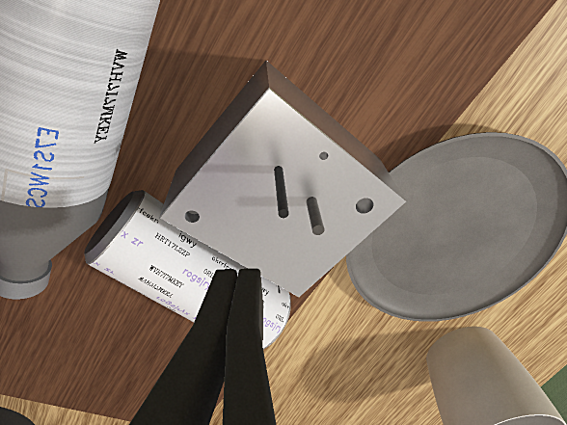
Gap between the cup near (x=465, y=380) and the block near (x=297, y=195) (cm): 18.0 centimeters
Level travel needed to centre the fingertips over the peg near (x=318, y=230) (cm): 3.6 centimeters
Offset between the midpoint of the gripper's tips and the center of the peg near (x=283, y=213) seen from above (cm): 2.6 centimeters
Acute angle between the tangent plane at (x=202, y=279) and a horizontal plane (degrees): 37°
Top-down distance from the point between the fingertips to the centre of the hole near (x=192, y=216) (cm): 2.9 centimeters
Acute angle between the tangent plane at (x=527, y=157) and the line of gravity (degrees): 72°
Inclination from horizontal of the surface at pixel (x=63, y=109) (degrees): 25°
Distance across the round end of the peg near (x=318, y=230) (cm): 0.6 centimeters
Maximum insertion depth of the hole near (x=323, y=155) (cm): 0.7 centimeters
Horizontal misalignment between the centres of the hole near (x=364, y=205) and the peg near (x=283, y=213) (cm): 5.3 centimeters
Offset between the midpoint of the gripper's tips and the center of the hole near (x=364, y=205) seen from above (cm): 6.6 centimeters
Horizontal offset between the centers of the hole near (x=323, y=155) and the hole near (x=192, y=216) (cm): 7.7 centimeters
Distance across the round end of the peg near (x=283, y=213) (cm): 0.5 centimeters
